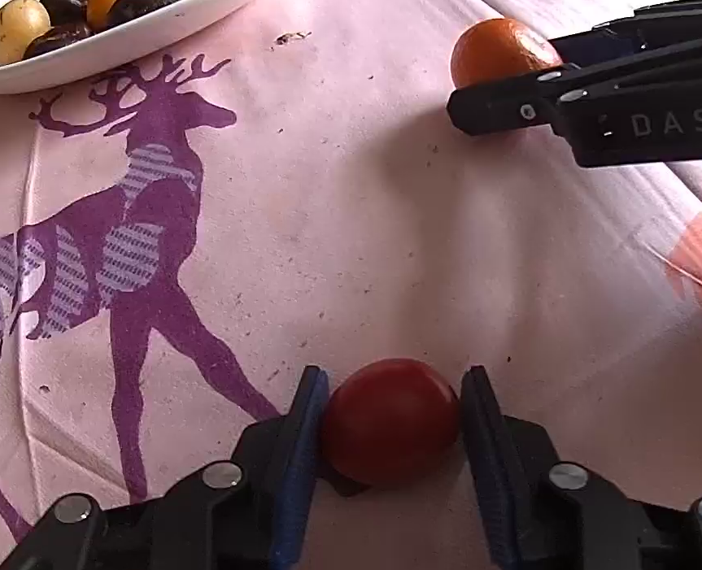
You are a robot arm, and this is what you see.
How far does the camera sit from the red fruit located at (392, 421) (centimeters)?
10.5 centimeters.
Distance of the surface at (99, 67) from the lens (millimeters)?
205 millimeters.
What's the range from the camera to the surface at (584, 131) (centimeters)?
11.0 centimeters.
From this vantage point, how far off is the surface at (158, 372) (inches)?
5.4 inches.
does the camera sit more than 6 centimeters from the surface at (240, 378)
Yes.
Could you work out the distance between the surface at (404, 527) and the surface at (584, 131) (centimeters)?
10.6 centimeters.
